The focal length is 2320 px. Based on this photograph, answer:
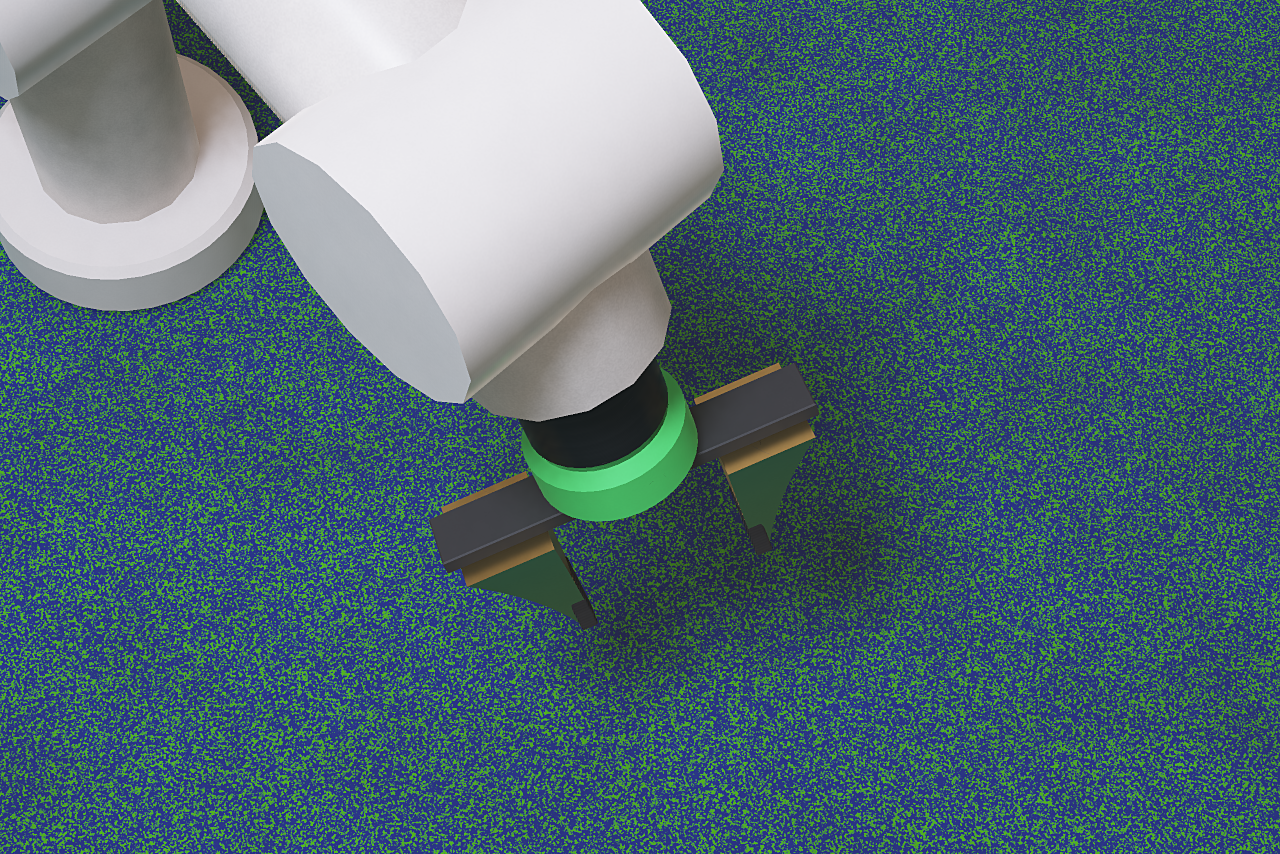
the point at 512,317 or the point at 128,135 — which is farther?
the point at 128,135

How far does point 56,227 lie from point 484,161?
42.3 cm

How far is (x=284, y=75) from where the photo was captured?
64.5cm

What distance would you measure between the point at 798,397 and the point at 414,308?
6.86 inches

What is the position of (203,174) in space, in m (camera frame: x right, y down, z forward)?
(-0.188, -0.109, 0.998)

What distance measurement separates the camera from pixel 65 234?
0.983m

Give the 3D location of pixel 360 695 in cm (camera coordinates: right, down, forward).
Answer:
(-11.2, 10.8, 93.1)

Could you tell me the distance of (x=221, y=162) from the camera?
1.001 meters

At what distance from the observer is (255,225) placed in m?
1.020

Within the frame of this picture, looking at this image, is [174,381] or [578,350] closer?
[578,350]

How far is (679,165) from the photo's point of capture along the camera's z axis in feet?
2.124

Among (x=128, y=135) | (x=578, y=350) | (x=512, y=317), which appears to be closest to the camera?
(x=512, y=317)

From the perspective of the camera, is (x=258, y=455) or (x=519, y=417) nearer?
(x=519, y=417)

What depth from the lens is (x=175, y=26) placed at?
1.075 meters

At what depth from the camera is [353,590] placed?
37.46 inches

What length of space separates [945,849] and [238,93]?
465 millimetres

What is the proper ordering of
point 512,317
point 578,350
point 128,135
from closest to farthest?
point 512,317 → point 578,350 → point 128,135

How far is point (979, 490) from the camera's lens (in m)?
0.980

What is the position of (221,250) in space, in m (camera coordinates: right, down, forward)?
(-0.180, -0.076, 0.998)

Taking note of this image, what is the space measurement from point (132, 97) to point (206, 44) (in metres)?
0.161

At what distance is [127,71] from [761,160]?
0.296 metres

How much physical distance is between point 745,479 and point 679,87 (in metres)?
0.169

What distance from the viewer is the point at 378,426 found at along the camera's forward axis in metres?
0.985
